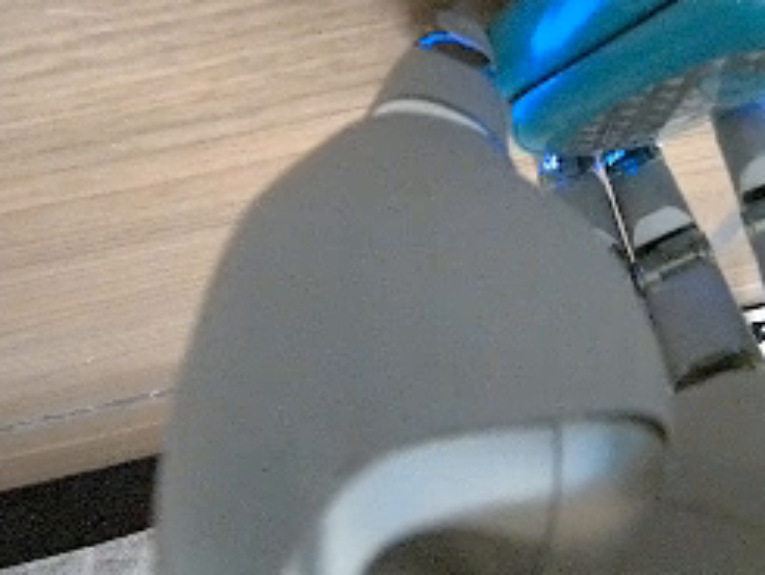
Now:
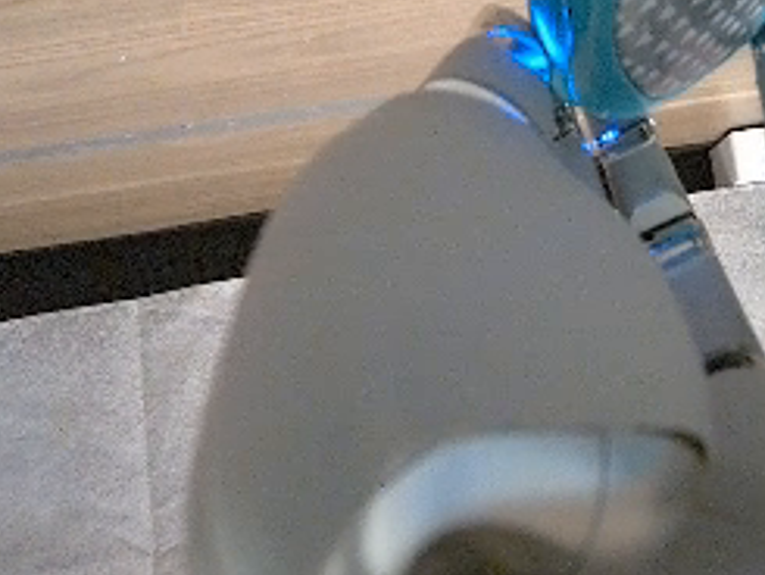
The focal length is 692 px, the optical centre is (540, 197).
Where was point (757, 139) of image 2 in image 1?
hidden
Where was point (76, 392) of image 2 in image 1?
out of view
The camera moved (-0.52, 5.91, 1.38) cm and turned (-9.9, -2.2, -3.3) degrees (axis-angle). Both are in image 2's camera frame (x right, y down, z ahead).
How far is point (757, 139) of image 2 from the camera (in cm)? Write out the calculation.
Match in image 1: hidden, so can't triangulate
Depth ≈ 62.9 cm
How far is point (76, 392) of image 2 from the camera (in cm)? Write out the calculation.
Match in image 1: out of view, so can't triangulate
Depth ≈ 59.5 cm
